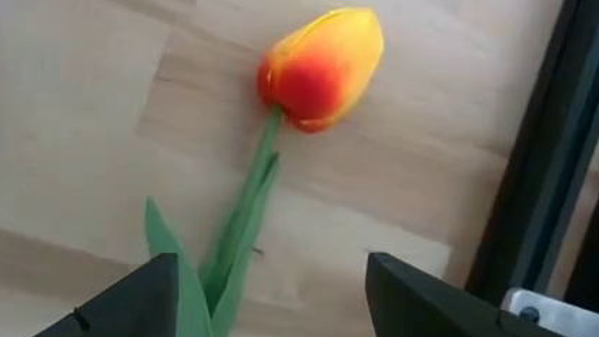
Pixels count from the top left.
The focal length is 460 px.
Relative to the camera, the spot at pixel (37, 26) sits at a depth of 14.0 centimetres.
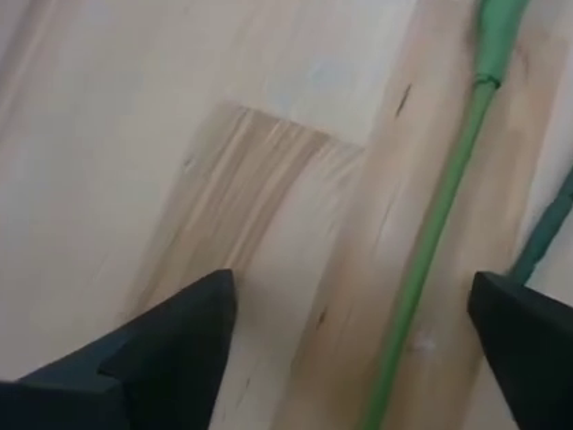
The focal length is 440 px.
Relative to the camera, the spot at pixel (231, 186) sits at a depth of 10.6 centimetres.
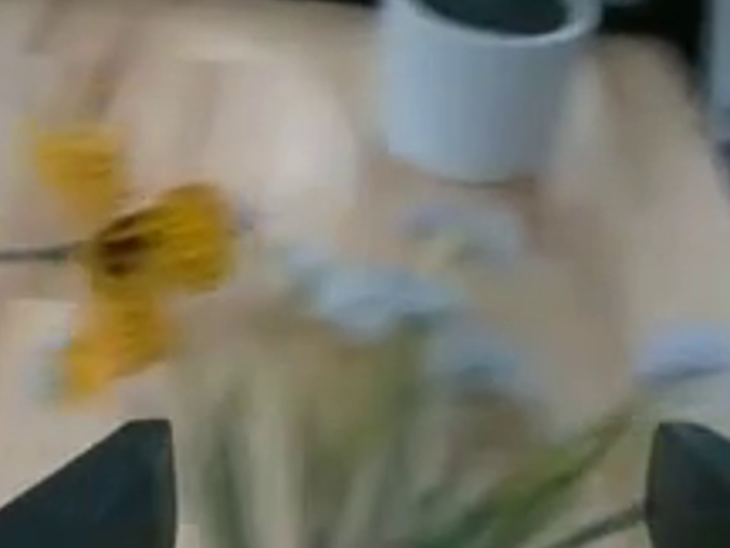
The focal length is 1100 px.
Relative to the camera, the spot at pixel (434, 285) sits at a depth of 42.3 centimetres.
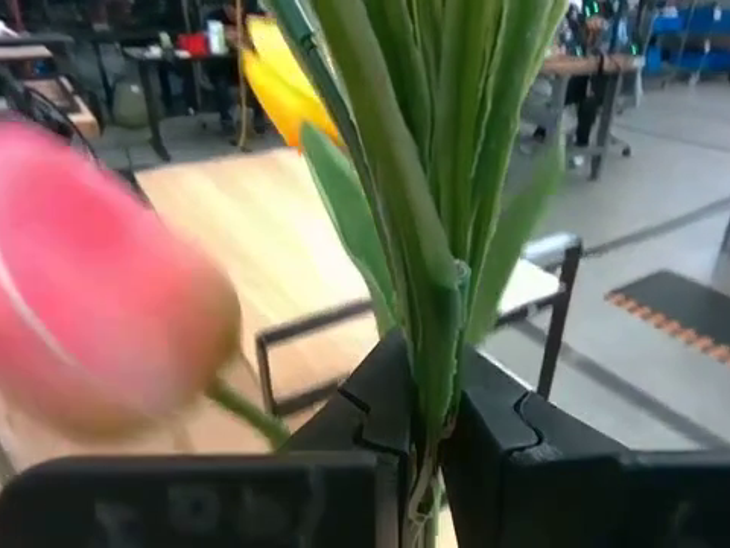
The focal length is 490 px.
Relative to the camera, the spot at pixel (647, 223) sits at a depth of 269.8 centimetres.
